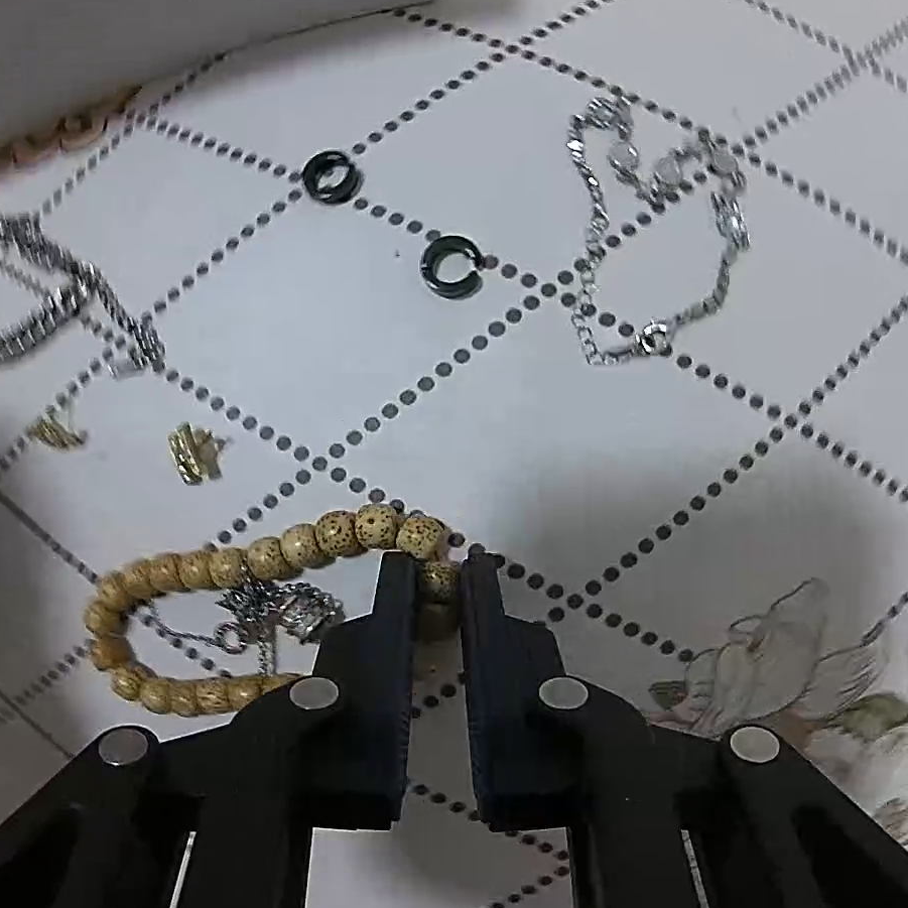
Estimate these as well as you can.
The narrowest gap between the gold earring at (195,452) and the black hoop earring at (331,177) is 6.3 centimetres.
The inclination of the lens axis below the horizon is 85 deg.
